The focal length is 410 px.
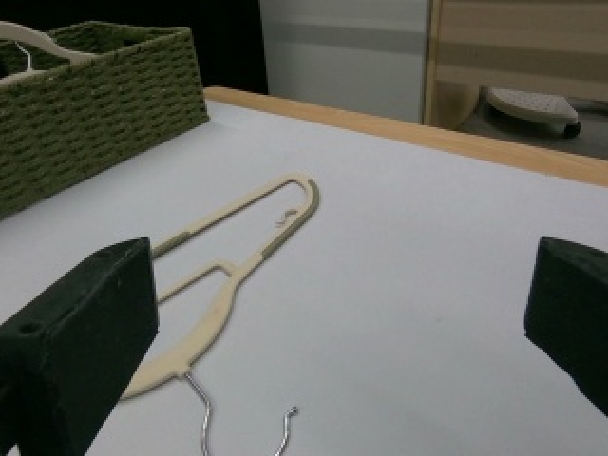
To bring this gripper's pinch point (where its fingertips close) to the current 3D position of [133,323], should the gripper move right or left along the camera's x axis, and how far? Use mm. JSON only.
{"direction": "left", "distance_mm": 42}

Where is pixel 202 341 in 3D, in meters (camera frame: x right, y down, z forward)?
(-0.066, 0.073, 0.268)

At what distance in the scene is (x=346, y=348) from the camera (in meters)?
0.257

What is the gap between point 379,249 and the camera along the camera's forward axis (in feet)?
1.076

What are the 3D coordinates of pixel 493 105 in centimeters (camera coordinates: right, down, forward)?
(83.4, -54.1, 181.4)

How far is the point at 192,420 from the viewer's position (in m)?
0.228

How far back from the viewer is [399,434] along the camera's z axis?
0.211m

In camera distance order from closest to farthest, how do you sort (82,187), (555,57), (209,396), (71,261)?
(209,396) < (71,261) < (82,187) < (555,57)

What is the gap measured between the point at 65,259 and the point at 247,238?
0.524 ft

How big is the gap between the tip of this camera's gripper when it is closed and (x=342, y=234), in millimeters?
237

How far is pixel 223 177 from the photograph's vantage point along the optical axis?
17.59 inches

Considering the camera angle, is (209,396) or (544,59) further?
(544,59)

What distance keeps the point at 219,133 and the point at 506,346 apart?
0.424m

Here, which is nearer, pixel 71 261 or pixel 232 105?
pixel 71 261

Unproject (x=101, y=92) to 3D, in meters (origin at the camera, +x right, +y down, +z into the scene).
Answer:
(-0.225, -0.151, 0.456)

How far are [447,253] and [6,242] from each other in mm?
397

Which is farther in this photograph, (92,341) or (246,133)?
(246,133)

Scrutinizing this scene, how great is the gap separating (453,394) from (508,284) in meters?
0.099

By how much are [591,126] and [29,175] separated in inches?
79.36

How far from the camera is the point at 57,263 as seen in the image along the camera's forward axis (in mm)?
354

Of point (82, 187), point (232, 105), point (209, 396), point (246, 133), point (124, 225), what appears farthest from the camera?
point (232, 105)

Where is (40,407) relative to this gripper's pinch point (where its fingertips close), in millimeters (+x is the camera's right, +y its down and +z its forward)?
(-47, 20, -53)

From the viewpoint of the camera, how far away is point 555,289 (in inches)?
3.30

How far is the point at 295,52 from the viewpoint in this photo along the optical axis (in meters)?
1.716

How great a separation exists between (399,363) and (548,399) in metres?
0.078

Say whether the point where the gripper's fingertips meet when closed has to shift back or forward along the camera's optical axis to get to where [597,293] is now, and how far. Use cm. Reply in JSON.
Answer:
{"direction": "back", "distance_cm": 3.8}

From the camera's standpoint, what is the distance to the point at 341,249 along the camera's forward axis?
0.332m
